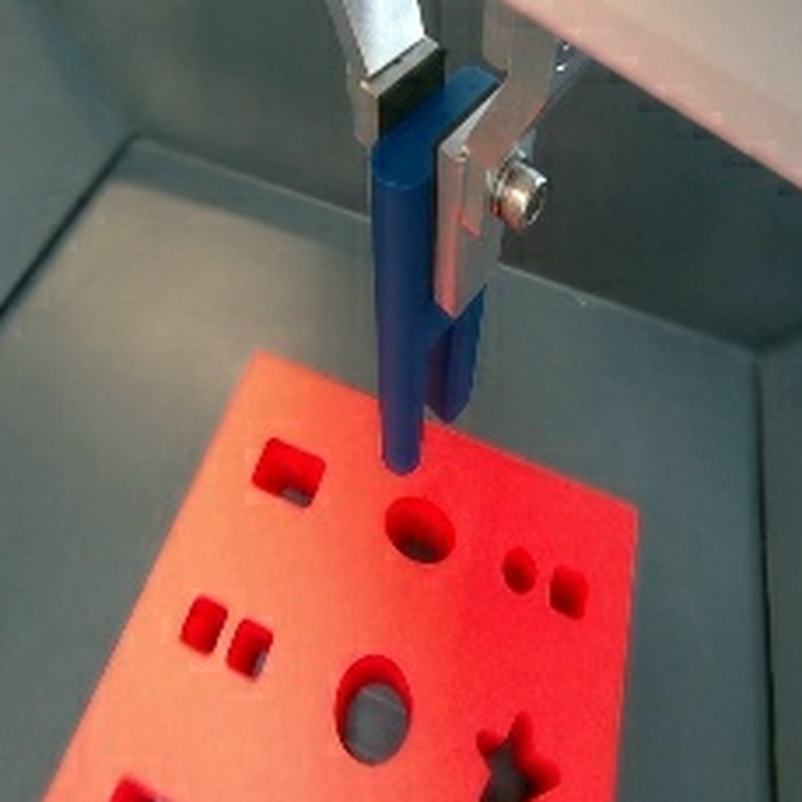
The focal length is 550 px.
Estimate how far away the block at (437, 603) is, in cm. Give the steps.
True span ≈ 24.0 cm
Opposite edges: (148, 582), (630, 618)
Apparent span = √((630 - 148)² + (618 - 582)²) = 483 px
Distance = focal length · true span / apparent span = 550 · 24.0 / 483 = 27.3 cm
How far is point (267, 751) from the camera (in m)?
0.239
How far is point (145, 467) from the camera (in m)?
0.351
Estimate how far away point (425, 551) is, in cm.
32.2
